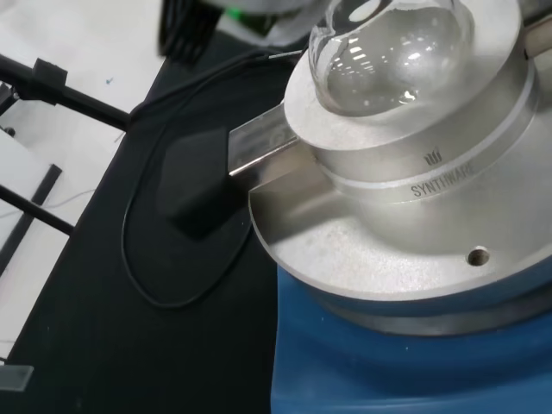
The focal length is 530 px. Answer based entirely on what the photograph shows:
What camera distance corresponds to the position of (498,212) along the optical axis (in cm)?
14.8

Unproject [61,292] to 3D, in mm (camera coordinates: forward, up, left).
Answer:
(425, -68, 173)

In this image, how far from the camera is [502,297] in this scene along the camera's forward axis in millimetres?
145

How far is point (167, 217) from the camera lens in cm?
19.0

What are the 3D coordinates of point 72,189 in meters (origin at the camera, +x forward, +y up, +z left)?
(2.231, 0.078, 0.864)

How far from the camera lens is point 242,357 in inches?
11.40

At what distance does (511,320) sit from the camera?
156 mm

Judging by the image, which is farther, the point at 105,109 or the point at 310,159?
the point at 105,109

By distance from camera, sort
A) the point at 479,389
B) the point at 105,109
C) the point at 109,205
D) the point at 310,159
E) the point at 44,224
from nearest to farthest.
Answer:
the point at 479,389 < the point at 310,159 < the point at 109,205 < the point at 105,109 < the point at 44,224

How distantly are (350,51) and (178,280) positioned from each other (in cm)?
22.6

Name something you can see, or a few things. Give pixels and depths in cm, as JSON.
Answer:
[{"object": "blue housing", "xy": [414, 372], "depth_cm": 16.7}]

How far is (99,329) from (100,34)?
304.6 centimetres

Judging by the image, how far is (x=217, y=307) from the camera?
32.2cm

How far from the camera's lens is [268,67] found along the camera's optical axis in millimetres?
453

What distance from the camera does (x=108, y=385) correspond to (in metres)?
0.33

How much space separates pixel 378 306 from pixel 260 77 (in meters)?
0.33

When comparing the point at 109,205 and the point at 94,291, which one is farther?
the point at 109,205

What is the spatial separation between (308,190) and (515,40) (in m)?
0.08
